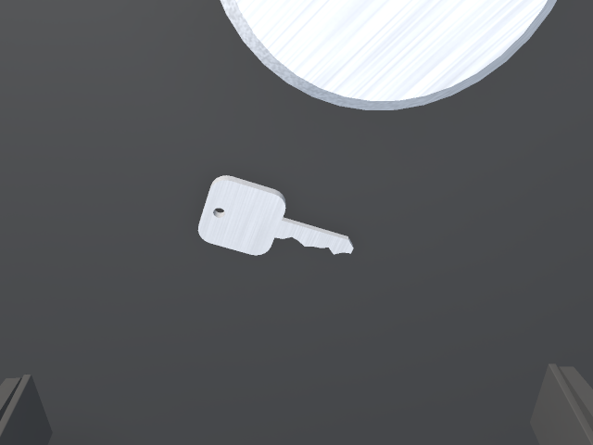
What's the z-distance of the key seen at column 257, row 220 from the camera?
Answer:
0.197 m.
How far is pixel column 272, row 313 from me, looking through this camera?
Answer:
0.225 m.
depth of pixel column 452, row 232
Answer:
0.205 m.
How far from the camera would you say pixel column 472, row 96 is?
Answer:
0.177 m.
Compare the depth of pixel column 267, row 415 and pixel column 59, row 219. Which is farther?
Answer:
Pixel column 267, row 415.
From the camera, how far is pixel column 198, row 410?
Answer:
0.255 m.
